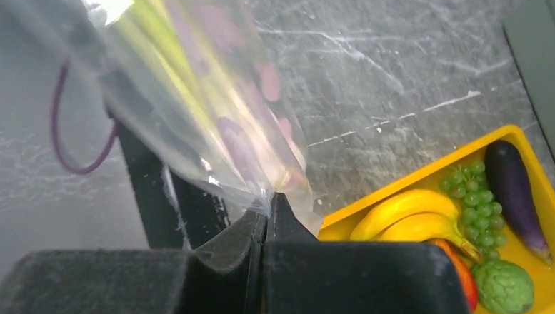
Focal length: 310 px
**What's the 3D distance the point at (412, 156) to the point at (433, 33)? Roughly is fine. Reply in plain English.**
Going straight from the point at (412, 156) to the point at (433, 33) covers 8 inches.

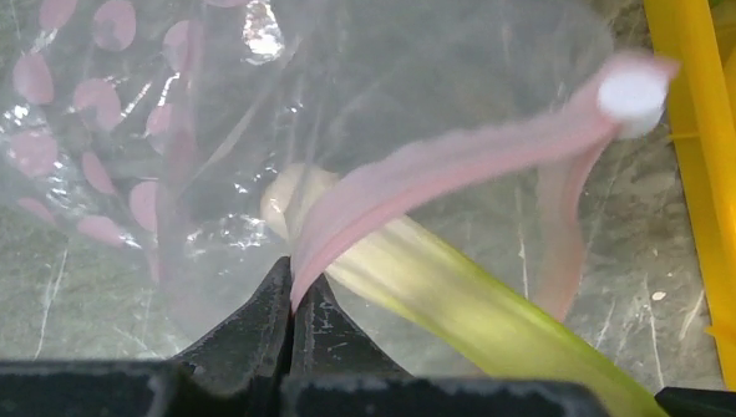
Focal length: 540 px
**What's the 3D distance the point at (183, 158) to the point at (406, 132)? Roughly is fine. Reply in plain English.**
Going straight from the point at (183, 158) to the point at (406, 132) covers 6 inches.

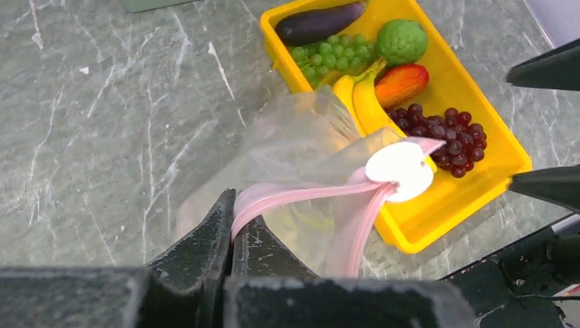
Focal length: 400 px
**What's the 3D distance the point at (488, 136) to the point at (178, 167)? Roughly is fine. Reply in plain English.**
Going straight from the point at (488, 136) to the point at (178, 167) covers 18 inches.

